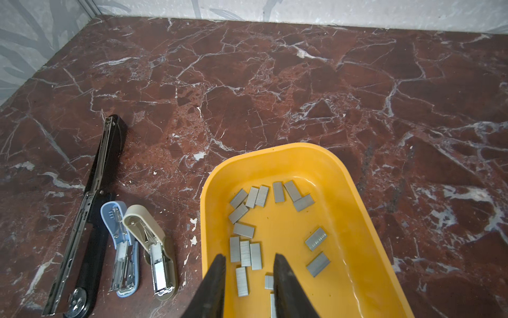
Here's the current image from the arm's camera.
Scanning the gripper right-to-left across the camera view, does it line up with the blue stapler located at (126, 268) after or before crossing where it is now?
After.

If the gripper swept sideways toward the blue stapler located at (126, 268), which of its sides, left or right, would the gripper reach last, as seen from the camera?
Left.

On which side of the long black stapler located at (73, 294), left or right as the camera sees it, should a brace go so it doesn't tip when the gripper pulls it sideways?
Right.

